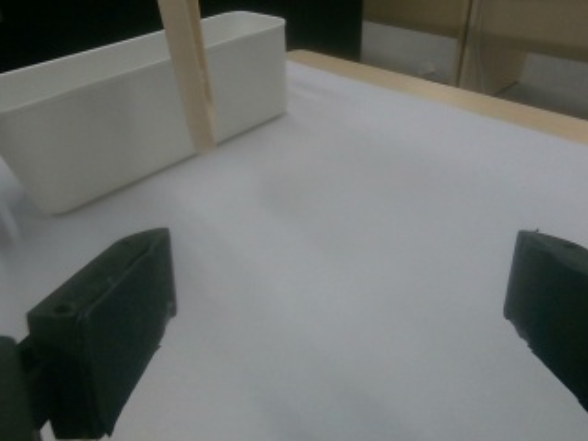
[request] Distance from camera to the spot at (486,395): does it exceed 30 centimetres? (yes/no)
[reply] no
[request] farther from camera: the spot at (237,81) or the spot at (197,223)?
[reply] the spot at (237,81)
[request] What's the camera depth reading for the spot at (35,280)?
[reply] 27.7 centimetres
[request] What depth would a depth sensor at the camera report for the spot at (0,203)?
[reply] 35.6 centimetres
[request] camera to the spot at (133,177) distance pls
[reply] 35.5 centimetres
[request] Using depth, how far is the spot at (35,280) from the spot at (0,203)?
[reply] 12.7 centimetres
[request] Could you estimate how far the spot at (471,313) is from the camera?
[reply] 22.3 centimetres
